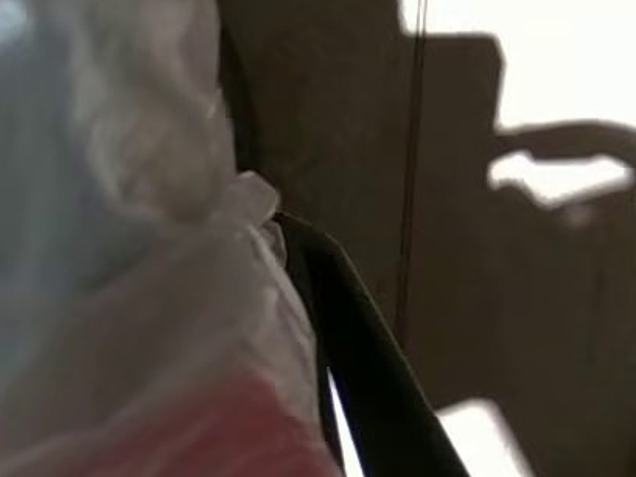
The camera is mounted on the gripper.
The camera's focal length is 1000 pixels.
1. Let me know whether pixel (478, 303) is farther from the camera than 8 inches.
yes
2. Can you estimate how far pixel (565, 173) is from pixel (255, 45)?
~4.5 inches
3. Say the depth of pixel (325, 126).
~14.1 inches
4. Compute the norm of the vector from pixel (478, 303) to pixel (615, 428).
~2.6 inches
5. Let me know the depth of pixel (255, 45).
~14.0 inches
6. Measure the straight-line distance from pixel (325, 126) to pixel (461, 13).
~2.3 inches
7. Range to pixel (596, 56)?
~13.8 inches
